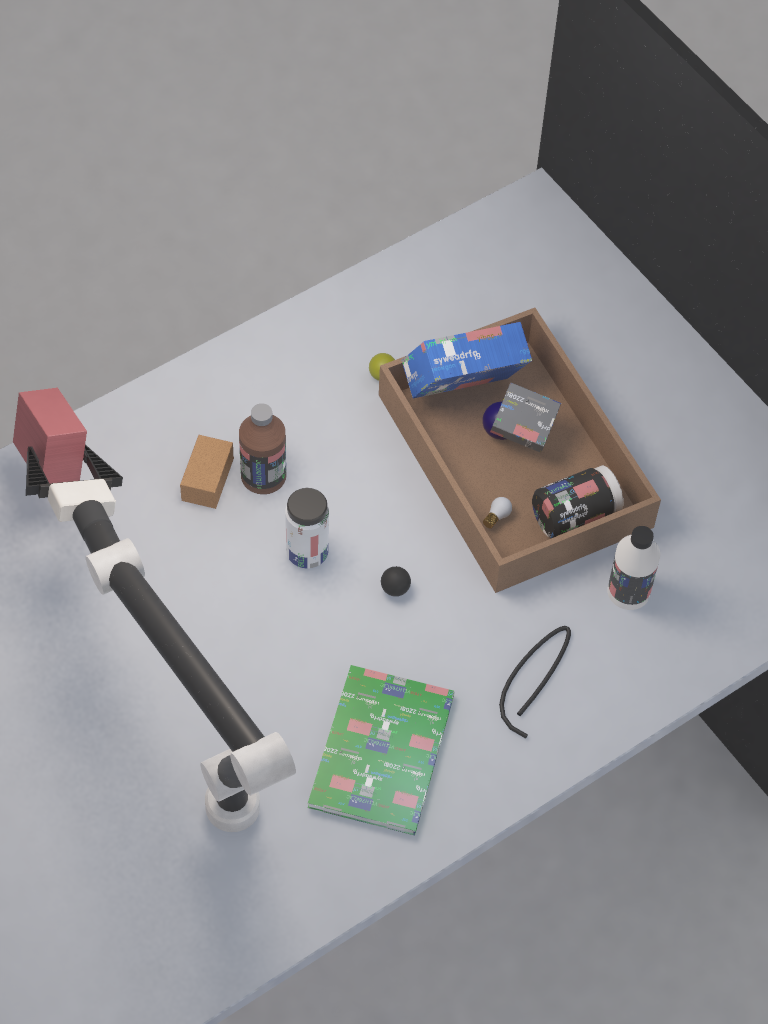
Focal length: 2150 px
1. 0.1 m of clearance, enough for the bottle seen at 634,569?
yep
2. is the jar seen at 307,528 over 0.1 m wide
nope
3. What's the depth to the bulb seen at 498,511? I need it in m.
3.1
4. need distance the bottle seen at 634,569 to the jar seen at 307,528
I need it in m.
0.5
5. If you stretched a string from the box seen at 50,433 straight to the bulb seen at 498,511, how long would it be? I need it in m.
0.6
